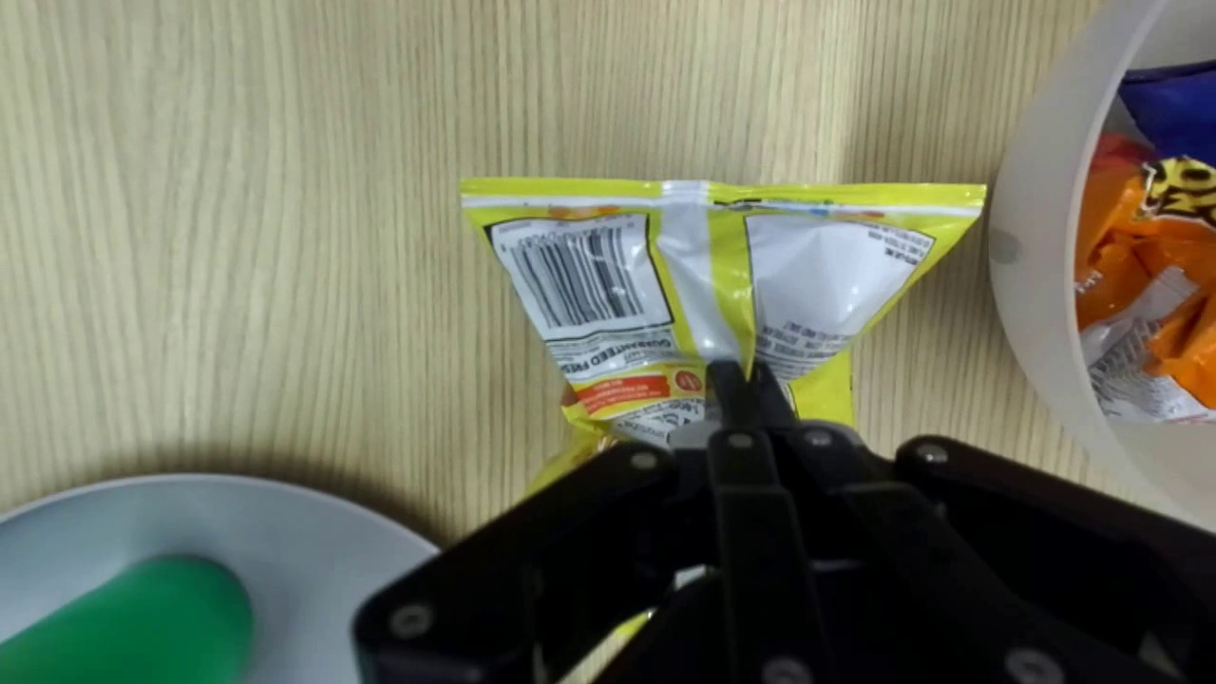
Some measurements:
Q: Looking at this photo, what's the depth of the crinkled yellow snack bag at (677, 274)?
A: 15.8 cm
Q: How wide does the hand have to open to take the barcode at (576, 278)?
A: 2.5 cm
